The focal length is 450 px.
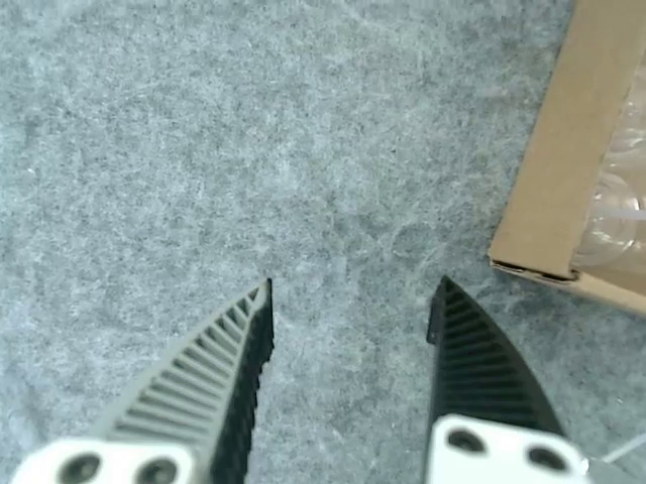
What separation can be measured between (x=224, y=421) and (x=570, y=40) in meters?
0.171

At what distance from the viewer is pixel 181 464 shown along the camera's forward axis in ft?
0.224

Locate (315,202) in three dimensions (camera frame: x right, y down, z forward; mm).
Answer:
(-2, -17, 169)

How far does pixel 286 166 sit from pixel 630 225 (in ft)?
0.442

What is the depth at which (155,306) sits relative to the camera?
17.0 centimetres

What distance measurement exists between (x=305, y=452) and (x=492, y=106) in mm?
150

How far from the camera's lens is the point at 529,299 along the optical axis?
17.8cm

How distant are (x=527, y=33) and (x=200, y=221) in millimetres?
138

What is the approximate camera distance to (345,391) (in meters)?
0.178

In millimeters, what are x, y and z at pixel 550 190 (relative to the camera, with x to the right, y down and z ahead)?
(75, -19, 150)

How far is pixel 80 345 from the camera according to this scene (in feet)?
0.558

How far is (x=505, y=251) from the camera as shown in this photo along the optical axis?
0.163m

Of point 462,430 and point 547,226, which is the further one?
point 547,226

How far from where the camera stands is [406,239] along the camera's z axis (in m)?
0.172

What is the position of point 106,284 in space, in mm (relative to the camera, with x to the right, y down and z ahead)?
(-80, 14, 169)

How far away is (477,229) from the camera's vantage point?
173mm

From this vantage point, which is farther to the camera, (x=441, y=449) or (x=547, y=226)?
(x=547, y=226)

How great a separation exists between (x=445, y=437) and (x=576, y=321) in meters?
0.132

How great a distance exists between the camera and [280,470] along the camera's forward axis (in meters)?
0.179

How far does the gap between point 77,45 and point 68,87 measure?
0.015 meters

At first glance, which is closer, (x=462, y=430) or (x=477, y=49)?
(x=462, y=430)
